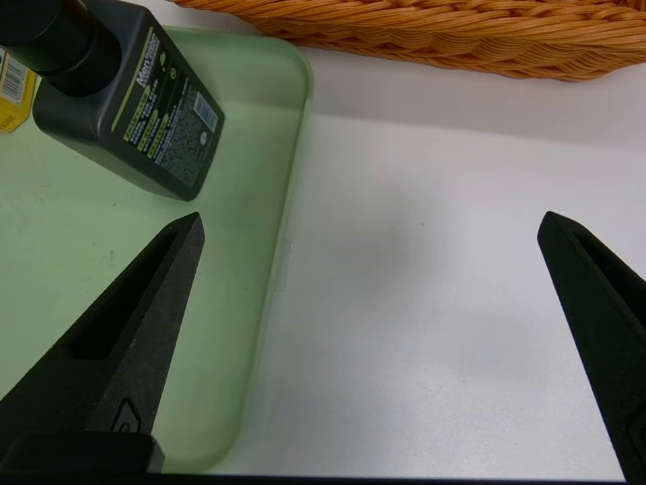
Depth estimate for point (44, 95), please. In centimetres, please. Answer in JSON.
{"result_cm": 18}
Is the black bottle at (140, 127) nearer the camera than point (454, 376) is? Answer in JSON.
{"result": true}
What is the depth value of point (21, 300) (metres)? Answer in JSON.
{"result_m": 0.28}
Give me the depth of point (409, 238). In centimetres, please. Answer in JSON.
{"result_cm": 26}
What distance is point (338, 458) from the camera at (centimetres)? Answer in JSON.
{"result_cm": 24}
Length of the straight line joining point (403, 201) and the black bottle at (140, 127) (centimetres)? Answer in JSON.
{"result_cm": 15}
